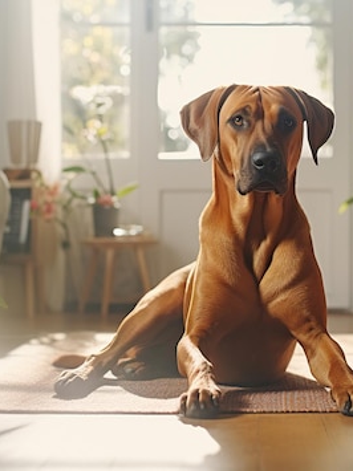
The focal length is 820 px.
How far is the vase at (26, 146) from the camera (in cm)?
383.8
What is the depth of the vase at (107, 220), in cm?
392.0
